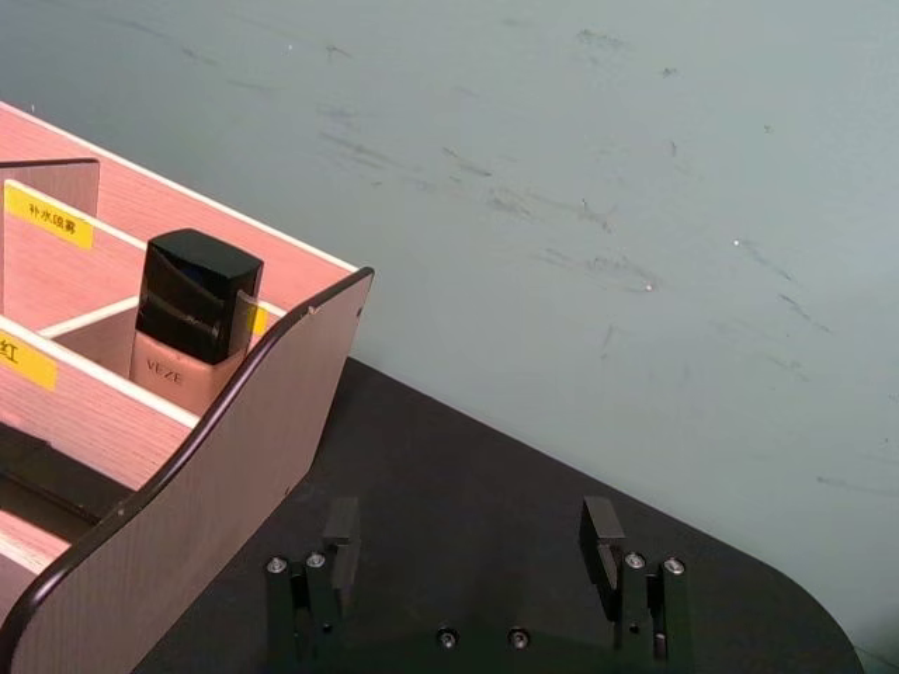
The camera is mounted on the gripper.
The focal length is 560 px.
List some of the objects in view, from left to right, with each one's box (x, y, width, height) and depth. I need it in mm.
1. pink wooden organizer: [0, 104, 372, 570]; 162 mm
2. foundation bottle with black cap: [129, 229, 134, 185]; 208 mm

